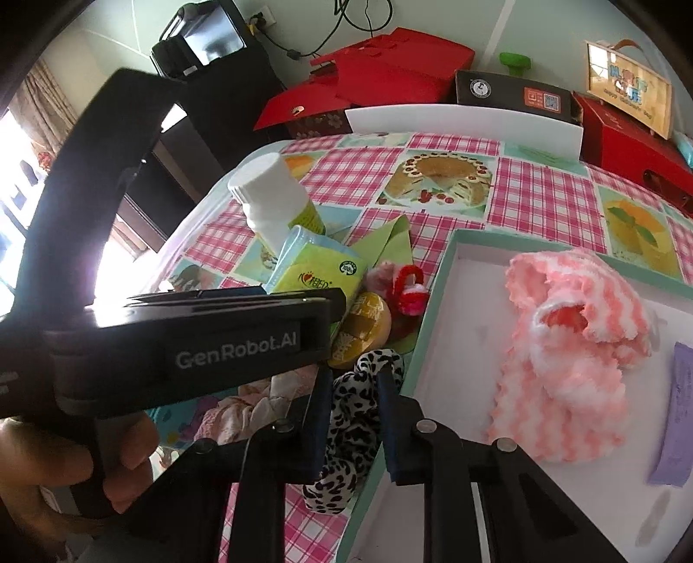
Range to the point at [363, 496]? Give it in inches. -> 4.1
Can you estimate how far the leopard-print cloth at pixel [347, 416] is from the point at [464, 109]? Give it in inches. -> 16.2
Find which of the point at [230, 220] and the leopard-print cloth at pixel [347, 416] lies farther from the camera. -> point at [230, 220]
